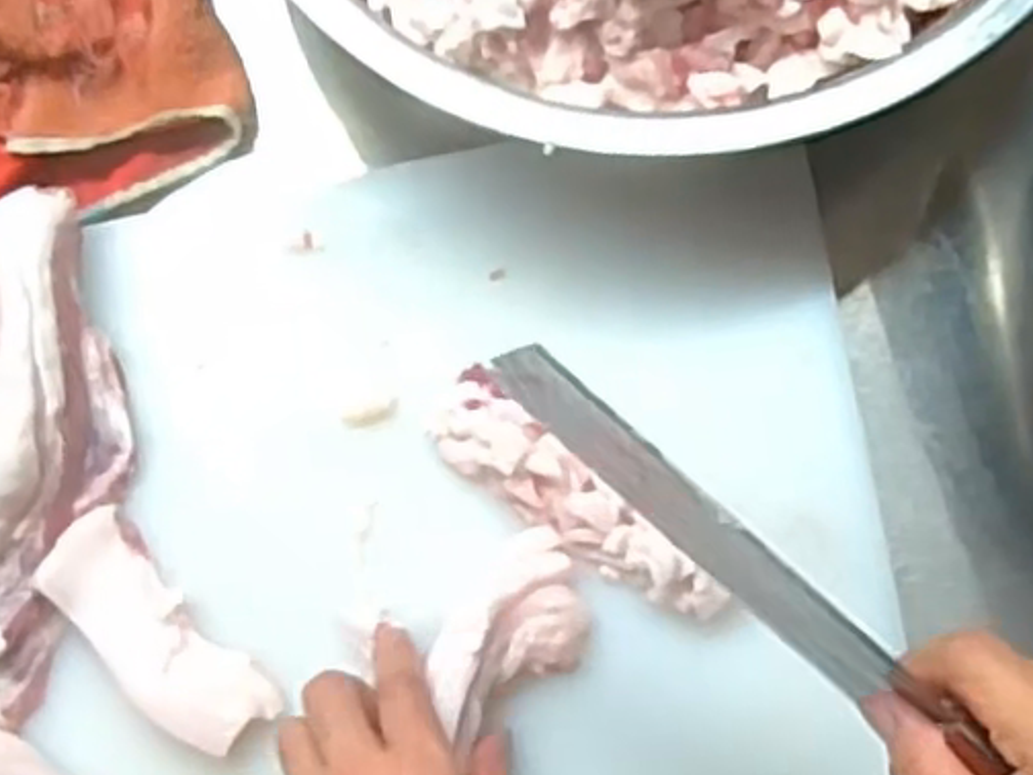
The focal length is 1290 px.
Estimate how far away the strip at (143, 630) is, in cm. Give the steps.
Edge pixels: (61, 535), (242, 735)
Physical size ≈ 11.2 cm
Apparent size = sqrt((242 - 61)^2 + (735 - 535)^2) = 270 px
Depth = focal length * physical size / apparent size = 1290 * 11.2 / 270 = 53.5 cm
